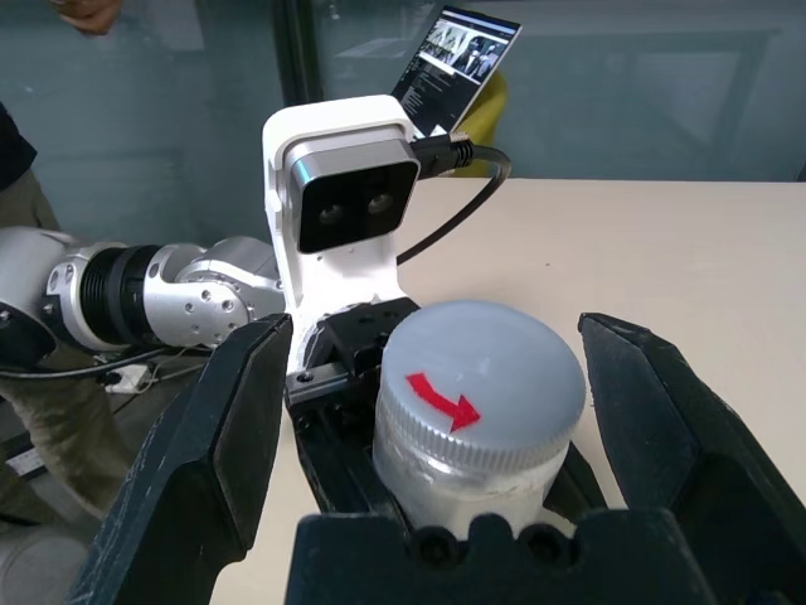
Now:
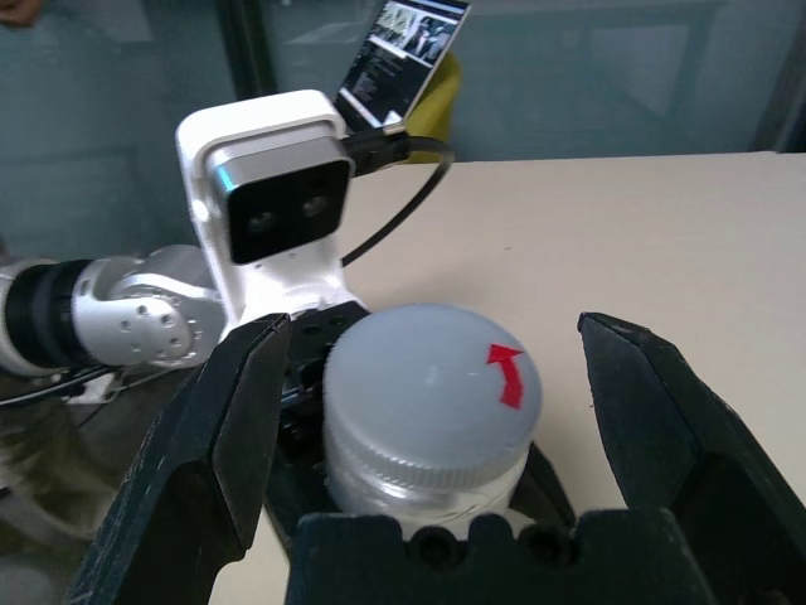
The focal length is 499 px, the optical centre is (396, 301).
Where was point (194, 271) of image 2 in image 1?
[255, 261]
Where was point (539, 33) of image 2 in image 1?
[585, 55]
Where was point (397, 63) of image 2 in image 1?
[445, 79]
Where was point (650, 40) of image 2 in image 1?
[698, 67]
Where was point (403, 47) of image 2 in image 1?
[452, 64]
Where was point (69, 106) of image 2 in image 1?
[126, 107]
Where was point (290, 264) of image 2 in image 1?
[348, 258]
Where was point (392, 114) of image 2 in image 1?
[437, 128]
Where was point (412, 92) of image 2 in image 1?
[459, 108]
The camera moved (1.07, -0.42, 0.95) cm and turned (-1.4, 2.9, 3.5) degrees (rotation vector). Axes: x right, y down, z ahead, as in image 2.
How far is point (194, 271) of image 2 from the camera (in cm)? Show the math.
Match in image 1: (255, 261)
Lens distortion: small
With the camera's turn undone = (255, 261) rotated by (1.4, -2.9, -3.5) degrees = (224, 258)
Disparity in x = 224 - 194 = 30 px
Pixels from centre = 224 - 396 = -172 px
Depth = (focal length * move right - pixels from centre * move ahead) / disparity = (499 * 1.07 - (-172) * 0.95) / 30 = (533.93 - (-163.4)) / 30 = 697.33 / 30 = 23.2 cm
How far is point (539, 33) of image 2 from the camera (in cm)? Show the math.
Match in image 1: (585, 55)
Lens distortion: small
With the camera's turn undone = (585, 55) rotated by (1.4, -2.9, -3.5) degrees = (543, 34)
Disparity in x = 543 - 539 = 4 px, too small to triangulate
Depth by eye ~ 82.0 cm
